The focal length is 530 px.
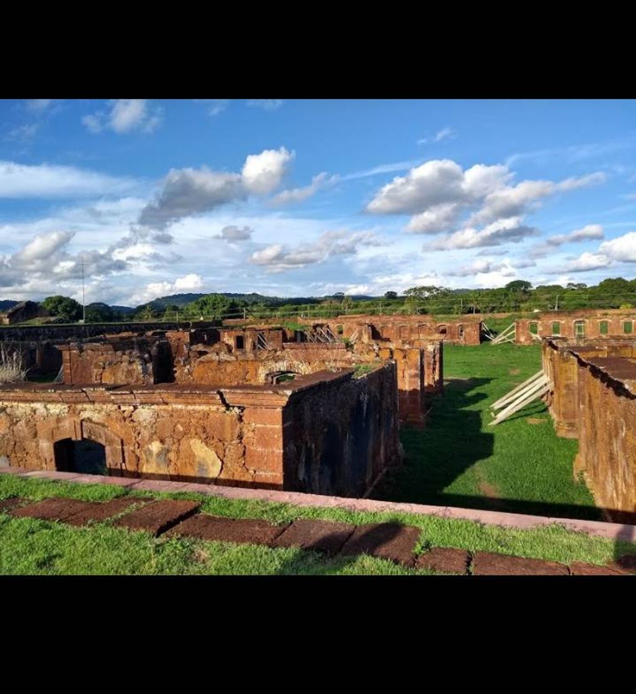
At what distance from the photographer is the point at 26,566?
3.60 metres

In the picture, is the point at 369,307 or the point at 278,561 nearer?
the point at 278,561

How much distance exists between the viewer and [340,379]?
768 centimetres

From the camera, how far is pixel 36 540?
4.04m

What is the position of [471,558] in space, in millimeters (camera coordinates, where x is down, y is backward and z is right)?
(1420, -3551, 1027)

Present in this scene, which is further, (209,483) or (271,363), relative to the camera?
(271,363)

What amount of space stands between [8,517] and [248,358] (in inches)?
356

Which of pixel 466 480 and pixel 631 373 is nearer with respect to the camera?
pixel 631 373

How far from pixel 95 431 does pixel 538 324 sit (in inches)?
1335

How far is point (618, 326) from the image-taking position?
34.5 m

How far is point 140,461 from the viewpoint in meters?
6.77

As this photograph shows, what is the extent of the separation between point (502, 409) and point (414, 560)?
12.7m

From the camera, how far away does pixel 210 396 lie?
20.4 feet

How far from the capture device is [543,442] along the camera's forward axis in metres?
11.9

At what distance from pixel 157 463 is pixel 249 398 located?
163cm

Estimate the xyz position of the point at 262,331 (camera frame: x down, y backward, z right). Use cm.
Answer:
(-81, -2716, -283)

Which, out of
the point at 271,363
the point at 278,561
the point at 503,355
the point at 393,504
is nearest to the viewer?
the point at 278,561

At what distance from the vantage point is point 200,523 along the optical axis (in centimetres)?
432

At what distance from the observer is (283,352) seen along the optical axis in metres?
13.8

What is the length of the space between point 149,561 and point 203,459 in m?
2.79

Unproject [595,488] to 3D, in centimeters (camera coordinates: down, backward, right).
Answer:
(224, -838, 439)

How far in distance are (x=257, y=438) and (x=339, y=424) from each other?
1.86 m

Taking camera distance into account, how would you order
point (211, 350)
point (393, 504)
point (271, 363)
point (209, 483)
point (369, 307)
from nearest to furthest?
1. point (393, 504)
2. point (209, 483)
3. point (271, 363)
4. point (211, 350)
5. point (369, 307)
